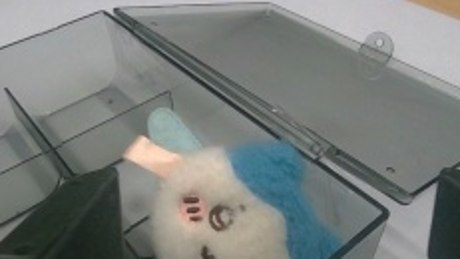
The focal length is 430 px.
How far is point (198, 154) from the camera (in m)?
0.141
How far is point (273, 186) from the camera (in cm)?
13.2
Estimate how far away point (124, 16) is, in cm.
22.2
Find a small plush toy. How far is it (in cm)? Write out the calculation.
Pixel: (241, 240)
Edge pixels: (155, 251), (299, 186)
Size in the image = √((299 − 155)² + (251 − 186)²) = 158 px
Physical size ≈ 4.9 cm
Depth = focal length × physical size / size in the image = 430 × 4.9 / 158 = 13.3 cm
